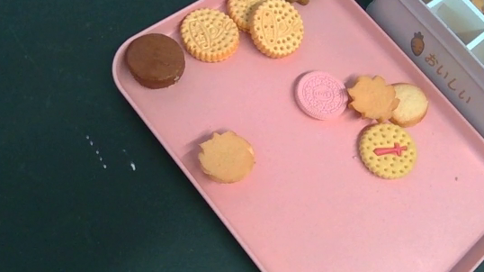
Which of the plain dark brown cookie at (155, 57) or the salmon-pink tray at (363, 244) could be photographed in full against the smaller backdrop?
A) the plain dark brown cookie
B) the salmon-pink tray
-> A
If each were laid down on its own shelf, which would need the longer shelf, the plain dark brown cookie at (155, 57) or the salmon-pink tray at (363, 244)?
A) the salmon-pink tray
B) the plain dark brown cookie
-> A
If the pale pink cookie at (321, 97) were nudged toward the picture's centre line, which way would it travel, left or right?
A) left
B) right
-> A
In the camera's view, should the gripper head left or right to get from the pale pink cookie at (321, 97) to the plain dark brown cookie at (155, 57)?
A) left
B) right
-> A
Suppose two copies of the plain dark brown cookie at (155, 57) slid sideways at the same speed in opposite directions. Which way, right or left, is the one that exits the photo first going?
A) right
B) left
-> B
